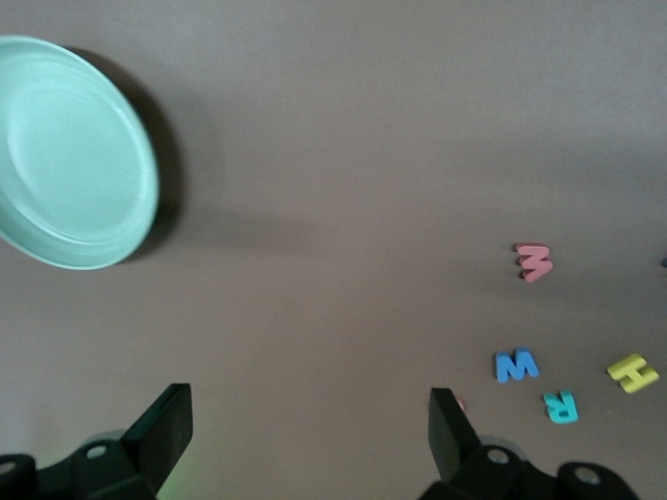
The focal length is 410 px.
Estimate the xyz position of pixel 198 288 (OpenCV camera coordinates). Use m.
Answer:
(-0.139, 0.034, 0.407)

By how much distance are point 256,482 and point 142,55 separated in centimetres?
49.1

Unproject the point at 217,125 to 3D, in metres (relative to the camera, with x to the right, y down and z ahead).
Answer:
(-0.102, -0.110, 0.342)

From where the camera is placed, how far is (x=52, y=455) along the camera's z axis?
1.761 feet

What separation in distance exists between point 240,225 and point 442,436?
28.7 centimetres

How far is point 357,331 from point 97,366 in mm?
311

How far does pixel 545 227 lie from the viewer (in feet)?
1.122

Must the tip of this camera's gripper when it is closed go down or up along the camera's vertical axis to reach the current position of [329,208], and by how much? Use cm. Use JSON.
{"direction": "up", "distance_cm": 10.3}

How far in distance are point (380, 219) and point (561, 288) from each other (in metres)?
0.174

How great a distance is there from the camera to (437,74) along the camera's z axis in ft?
1.009

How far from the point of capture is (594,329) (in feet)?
1.224

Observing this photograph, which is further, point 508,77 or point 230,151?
point 230,151

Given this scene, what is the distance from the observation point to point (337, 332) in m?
0.408

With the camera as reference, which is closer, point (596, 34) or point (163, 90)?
point (596, 34)

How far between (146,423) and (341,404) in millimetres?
349

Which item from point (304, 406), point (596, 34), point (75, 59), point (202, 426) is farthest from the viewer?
point (202, 426)

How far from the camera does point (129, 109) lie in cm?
31.7

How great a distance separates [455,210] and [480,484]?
278mm

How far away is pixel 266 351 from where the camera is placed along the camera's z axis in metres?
0.428

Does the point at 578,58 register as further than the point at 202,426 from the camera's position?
No

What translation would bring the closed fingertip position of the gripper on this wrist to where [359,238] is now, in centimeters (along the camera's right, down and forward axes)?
(3.0, -7.7, 20.2)

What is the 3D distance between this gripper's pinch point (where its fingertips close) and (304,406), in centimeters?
30.7

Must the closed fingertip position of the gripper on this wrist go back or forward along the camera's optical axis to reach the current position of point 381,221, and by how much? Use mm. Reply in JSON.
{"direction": "forward", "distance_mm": 193}

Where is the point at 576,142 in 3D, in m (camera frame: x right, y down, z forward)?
(0.188, -0.088, 0.314)

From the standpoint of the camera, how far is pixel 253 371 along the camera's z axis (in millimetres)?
440

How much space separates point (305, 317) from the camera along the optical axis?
40.5 centimetres

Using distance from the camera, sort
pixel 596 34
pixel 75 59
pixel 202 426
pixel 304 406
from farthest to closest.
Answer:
pixel 202 426 > pixel 304 406 > pixel 75 59 > pixel 596 34
